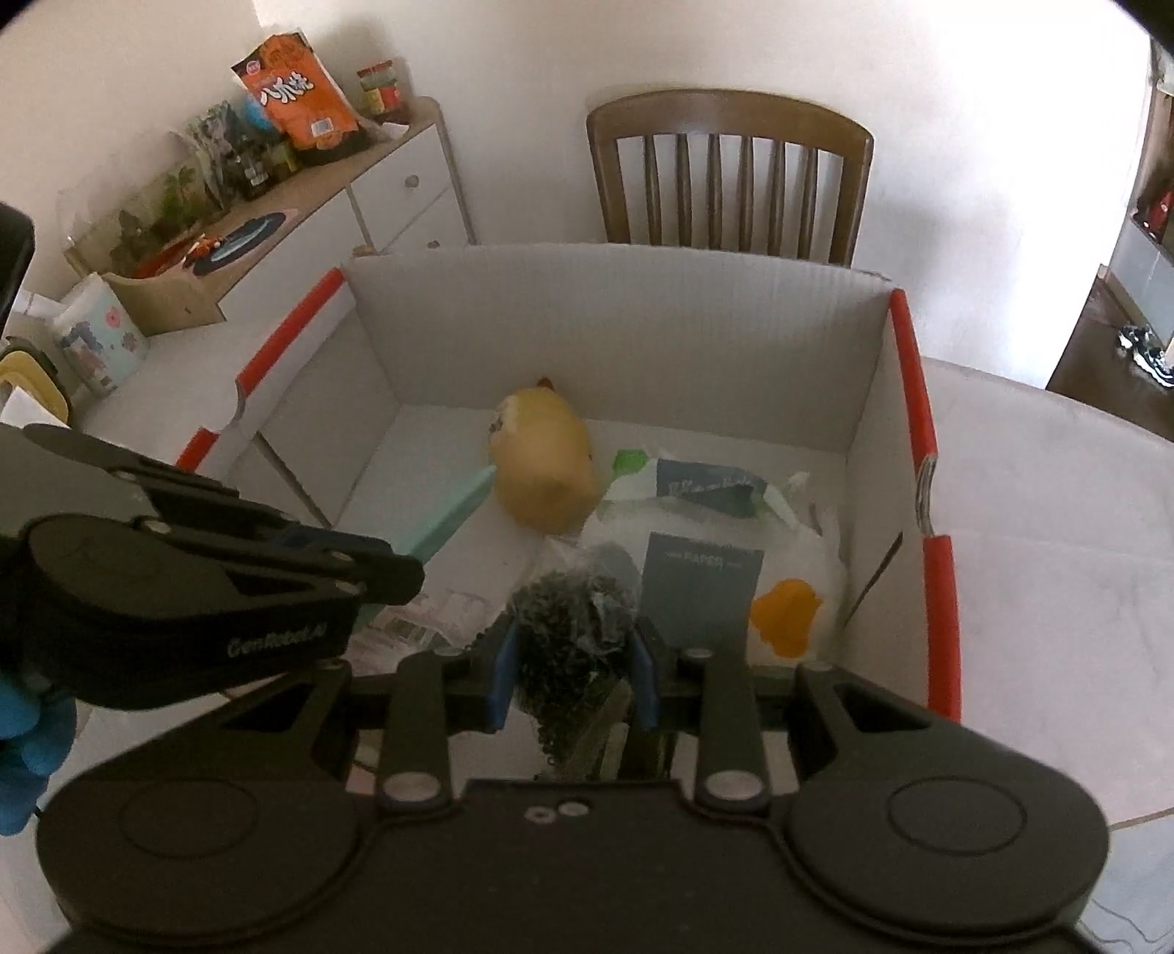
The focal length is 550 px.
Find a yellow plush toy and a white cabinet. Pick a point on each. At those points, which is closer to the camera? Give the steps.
Yellow plush toy: pixel (544, 463), depth ≈ 23.8 cm
White cabinet: pixel (331, 221), depth ≈ 62.5 cm
Depths: 23.8 < 62.5
Closer to the camera: yellow plush toy
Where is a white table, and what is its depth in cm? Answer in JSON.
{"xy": [1028, 514], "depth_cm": 22.9}
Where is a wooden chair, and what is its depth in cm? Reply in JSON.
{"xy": [731, 113], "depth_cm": 67.1}
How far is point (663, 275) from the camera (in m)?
0.217
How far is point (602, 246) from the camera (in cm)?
21.8
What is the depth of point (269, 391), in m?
0.224
